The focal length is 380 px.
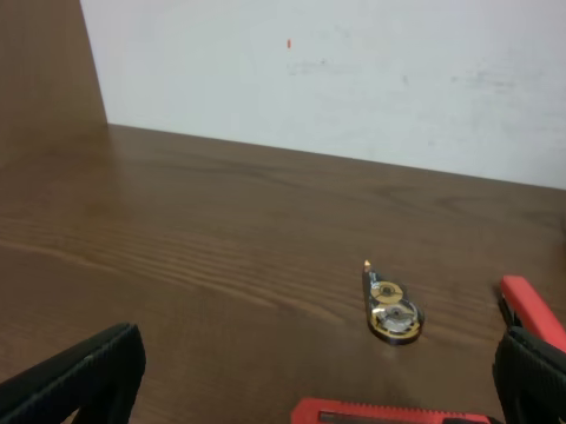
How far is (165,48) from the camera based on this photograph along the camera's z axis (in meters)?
0.634

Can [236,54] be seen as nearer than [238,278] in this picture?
No

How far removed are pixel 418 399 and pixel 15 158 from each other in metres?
0.621

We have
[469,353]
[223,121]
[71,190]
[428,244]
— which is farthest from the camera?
[223,121]

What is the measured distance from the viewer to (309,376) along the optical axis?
0.280 m

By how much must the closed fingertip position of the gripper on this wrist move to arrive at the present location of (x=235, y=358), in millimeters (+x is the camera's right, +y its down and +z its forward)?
(-43, 78, 200)

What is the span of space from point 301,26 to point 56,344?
483mm

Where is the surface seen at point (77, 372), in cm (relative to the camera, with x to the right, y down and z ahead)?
(-4.0, 3.1, 7.7)

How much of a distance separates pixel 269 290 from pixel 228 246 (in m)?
0.082

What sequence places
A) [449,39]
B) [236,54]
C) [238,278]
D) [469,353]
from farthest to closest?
[236,54] > [449,39] > [238,278] > [469,353]

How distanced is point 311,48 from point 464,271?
1.239ft

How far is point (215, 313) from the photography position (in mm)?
334

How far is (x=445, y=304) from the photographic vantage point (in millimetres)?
339

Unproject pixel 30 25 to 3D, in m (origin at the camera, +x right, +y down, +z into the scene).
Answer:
(-0.358, -0.267, 0.576)

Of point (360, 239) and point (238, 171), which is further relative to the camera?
point (238, 171)

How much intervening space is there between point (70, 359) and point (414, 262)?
36.2 cm

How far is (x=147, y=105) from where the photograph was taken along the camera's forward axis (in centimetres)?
69.6

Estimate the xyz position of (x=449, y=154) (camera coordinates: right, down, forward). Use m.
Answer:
(0.255, -0.087, 0.563)

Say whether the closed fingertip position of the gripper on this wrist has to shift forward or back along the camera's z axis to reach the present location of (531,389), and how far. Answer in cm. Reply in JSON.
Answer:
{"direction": "back", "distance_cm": 1.7}

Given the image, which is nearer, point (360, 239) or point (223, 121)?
point (360, 239)

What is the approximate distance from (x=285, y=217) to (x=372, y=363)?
0.718 ft

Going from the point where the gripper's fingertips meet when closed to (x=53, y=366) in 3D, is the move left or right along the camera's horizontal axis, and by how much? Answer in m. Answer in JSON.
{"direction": "left", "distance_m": 0.050}

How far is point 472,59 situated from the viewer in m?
0.493

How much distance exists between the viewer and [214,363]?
29.2 cm

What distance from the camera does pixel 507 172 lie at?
1.793ft

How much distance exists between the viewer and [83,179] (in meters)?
0.549

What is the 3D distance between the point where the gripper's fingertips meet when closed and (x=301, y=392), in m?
0.198
